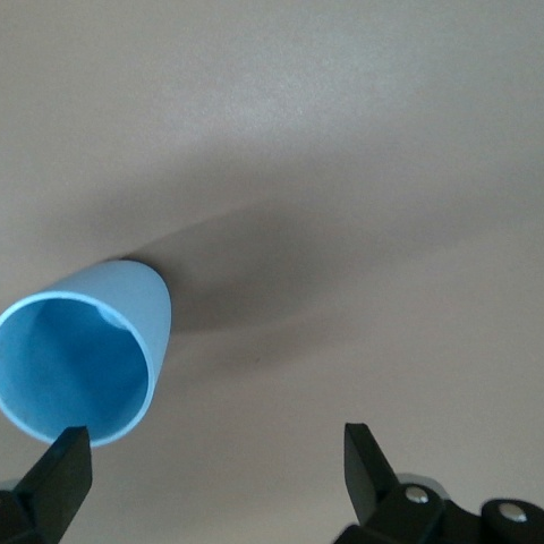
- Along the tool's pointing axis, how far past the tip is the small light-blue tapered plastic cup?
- Approx. 0.115 m.
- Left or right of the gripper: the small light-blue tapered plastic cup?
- Left.
